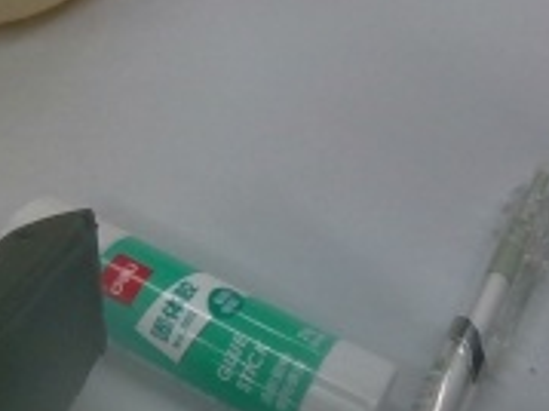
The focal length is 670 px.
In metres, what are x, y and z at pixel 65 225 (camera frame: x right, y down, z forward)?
(-0.028, 0.003, 0.092)

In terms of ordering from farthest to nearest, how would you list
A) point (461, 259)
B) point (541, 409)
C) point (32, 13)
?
point (32, 13) → point (461, 259) → point (541, 409)

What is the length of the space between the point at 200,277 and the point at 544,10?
5.90 inches

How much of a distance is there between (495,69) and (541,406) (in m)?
0.106

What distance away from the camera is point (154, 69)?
0.217 m

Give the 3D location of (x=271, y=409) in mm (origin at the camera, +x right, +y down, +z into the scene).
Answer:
(0, 42, 139)

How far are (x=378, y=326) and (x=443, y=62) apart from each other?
92mm

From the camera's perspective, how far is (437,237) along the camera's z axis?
0.583 feet

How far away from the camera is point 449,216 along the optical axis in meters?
0.181

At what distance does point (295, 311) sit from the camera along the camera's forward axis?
6.69 inches

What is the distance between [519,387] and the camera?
0.509 feet

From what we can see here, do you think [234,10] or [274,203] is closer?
[274,203]

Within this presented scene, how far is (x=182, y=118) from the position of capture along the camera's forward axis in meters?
0.206

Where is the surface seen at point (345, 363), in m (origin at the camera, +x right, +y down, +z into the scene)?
(0.015, 0.033, 0.139)

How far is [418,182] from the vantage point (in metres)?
0.187

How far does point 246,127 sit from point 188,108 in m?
0.020

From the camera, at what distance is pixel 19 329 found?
0.075 meters

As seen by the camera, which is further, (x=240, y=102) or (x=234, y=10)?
(x=234, y=10)

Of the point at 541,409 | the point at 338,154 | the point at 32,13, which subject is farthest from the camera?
the point at 32,13

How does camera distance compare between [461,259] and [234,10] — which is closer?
[461,259]

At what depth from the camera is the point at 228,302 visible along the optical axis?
0.487 ft

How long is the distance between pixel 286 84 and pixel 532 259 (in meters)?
0.091

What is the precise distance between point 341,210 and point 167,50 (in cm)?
8.4
